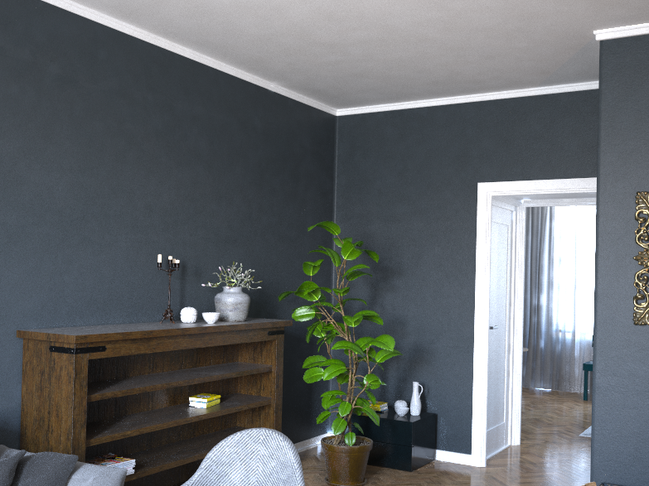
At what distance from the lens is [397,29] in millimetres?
4492

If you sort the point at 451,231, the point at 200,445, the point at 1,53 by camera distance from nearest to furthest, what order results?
the point at 1,53 < the point at 200,445 < the point at 451,231

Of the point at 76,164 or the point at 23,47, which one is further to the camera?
the point at 76,164

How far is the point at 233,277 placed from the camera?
5425mm

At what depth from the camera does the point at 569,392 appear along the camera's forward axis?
9.88 m

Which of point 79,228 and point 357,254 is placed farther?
point 357,254

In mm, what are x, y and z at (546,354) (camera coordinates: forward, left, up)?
(10064, -3065, -1544)

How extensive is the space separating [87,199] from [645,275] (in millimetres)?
3241

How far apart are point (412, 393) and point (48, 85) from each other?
148 inches

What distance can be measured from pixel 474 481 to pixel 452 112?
2947mm

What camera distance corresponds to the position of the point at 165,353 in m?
4.75

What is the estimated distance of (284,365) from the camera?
5990 mm

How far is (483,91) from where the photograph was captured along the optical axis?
5.90 meters

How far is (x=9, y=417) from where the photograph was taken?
151 inches

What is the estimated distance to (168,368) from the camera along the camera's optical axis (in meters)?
4.78

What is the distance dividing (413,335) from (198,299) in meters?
2.00

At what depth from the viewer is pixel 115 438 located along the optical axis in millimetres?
3936

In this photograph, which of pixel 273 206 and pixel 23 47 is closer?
pixel 23 47

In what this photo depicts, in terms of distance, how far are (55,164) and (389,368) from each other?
3361 millimetres

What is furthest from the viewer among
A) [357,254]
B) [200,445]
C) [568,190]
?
[568,190]

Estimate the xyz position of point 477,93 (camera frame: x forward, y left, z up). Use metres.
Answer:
(5.98, -1.24, 1.21)

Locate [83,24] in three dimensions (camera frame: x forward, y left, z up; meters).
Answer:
(4.27, 1.38, 1.25)

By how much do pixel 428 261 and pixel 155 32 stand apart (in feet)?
9.34
